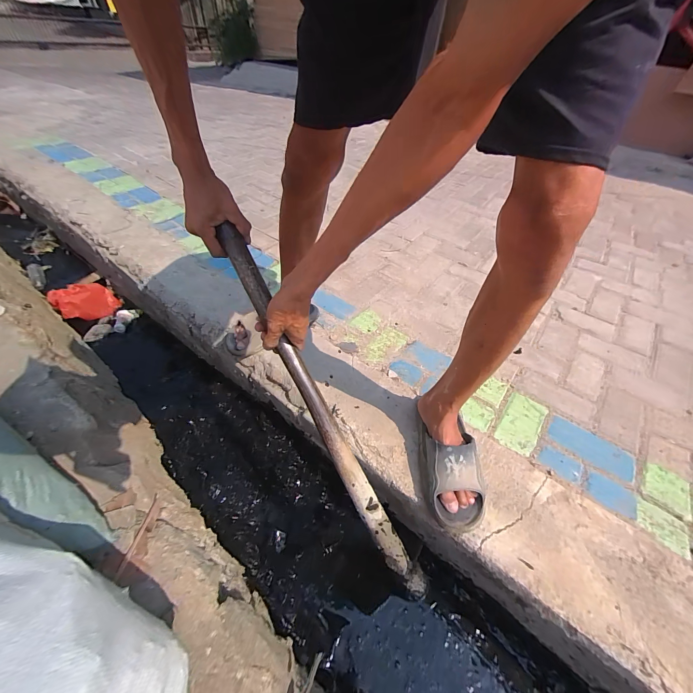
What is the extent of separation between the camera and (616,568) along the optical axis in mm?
582

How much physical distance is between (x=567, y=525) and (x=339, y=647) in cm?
57.5

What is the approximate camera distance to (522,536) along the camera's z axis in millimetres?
609

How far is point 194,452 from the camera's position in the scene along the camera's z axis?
957 mm

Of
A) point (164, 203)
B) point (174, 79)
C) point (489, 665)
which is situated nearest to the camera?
point (174, 79)

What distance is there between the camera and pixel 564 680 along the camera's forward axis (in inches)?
27.13

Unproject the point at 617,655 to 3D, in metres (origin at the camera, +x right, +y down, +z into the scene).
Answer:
(0.442, 0.503, 0.499)

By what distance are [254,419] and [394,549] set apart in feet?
2.05

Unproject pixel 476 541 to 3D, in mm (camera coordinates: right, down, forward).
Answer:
(256, 384, 603)

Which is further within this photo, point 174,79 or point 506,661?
point 506,661

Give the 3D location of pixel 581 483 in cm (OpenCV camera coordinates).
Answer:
(54.4, 31.6, 71.0)

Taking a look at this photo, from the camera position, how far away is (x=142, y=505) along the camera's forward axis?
0.45 m

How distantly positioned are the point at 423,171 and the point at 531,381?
2.703 ft

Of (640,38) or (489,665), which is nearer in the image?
(640,38)

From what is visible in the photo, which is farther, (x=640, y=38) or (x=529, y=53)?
(x=640, y=38)

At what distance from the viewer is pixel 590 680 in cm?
59.0

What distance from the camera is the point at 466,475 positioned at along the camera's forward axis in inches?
24.61

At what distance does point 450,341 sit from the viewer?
1.02 metres

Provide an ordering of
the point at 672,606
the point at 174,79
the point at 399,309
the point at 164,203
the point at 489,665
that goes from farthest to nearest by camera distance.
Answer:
the point at 164,203
the point at 399,309
the point at 489,665
the point at 672,606
the point at 174,79

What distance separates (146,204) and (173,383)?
0.99m

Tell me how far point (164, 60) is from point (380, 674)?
116.8 centimetres

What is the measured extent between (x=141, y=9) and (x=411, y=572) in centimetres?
86.0

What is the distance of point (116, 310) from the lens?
141.4 cm
